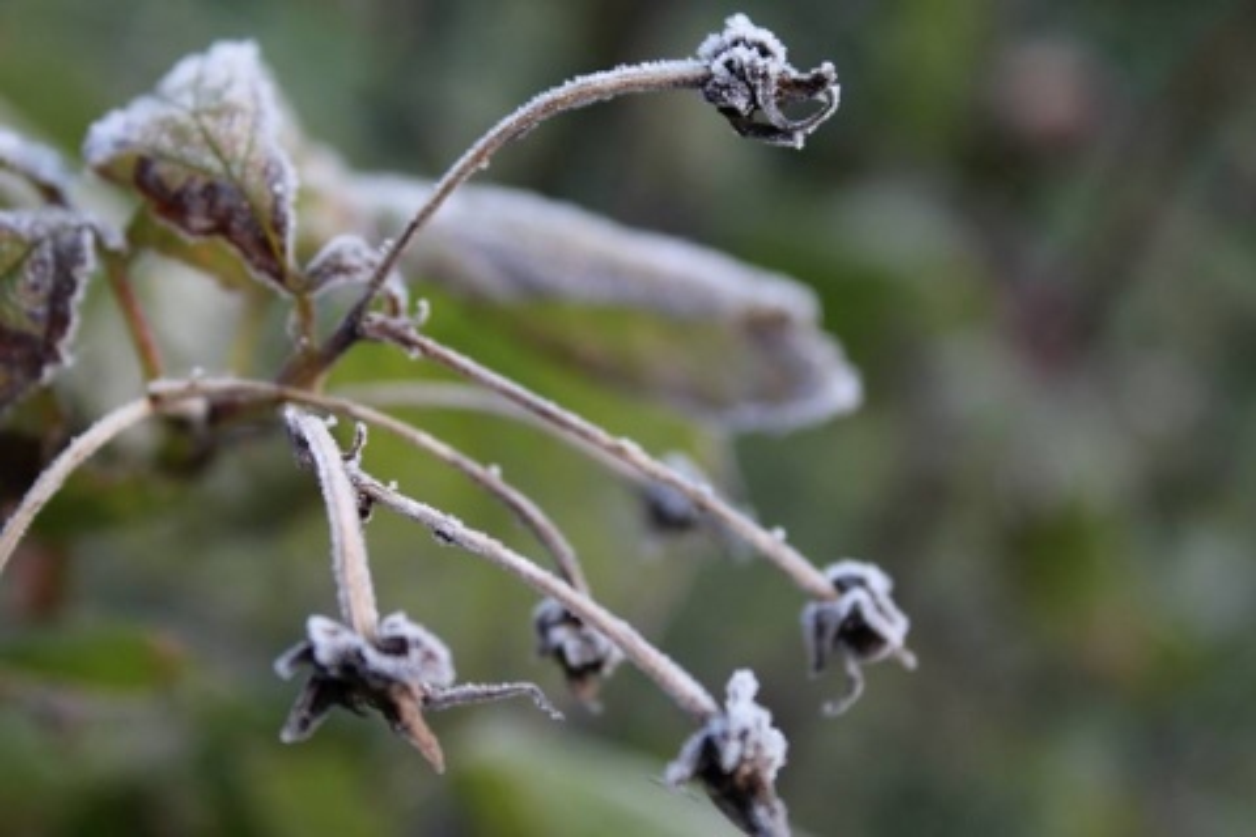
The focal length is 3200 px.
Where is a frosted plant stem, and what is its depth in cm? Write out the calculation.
Pixel: (610, 448)
Opposite edges: (370, 317), (836, 595)
Span in pixels = √((836 − 370)² + (595 − 317)²) = 543 px
Actual span ≈ 3.2 cm
Distance = focal length × actual span / span in pixels = 3200 × 3.2 / 543 = 18.9 cm
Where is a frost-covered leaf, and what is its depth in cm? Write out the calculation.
Pixel: (629, 302)
Opposite edges: (346, 192), (859, 396)
Span in pixels = √((859 − 346)² + (396 − 192)²) = 552 px
Actual span ≈ 4.1 cm
Distance = focal length × actual span / span in pixels = 3200 × 4.1 / 552 = 23.8 cm
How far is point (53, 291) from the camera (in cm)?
19.1
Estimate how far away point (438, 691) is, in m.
0.166
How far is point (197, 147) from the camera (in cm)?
19.6
